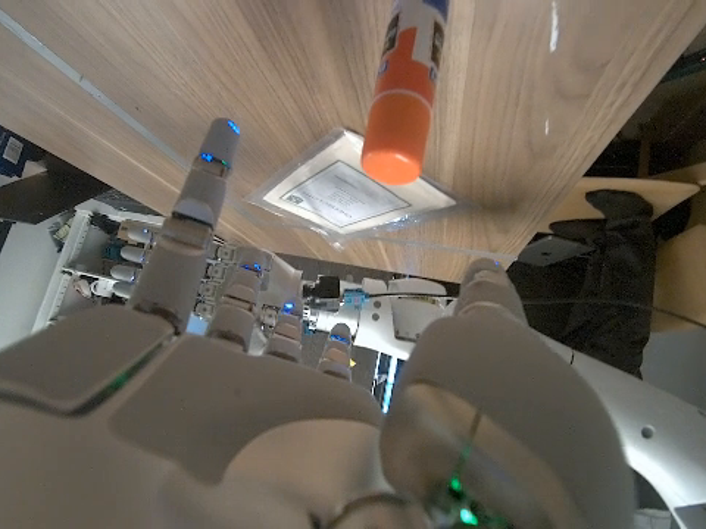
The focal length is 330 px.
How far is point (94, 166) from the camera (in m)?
0.54
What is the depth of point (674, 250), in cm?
99.1
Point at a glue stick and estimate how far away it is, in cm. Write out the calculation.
Pixel: (405, 87)
Edge pixels: (375, 84), (435, 95)
Span in the image = sqrt((435 - 375)^2 + (95 - 84)^2) = 61 px
Actual span ≈ 2.5 cm
Depth = focal length * actual span / span in the image = 330 * 2.5 / 61 = 13.5 cm
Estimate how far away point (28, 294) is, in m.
1.73
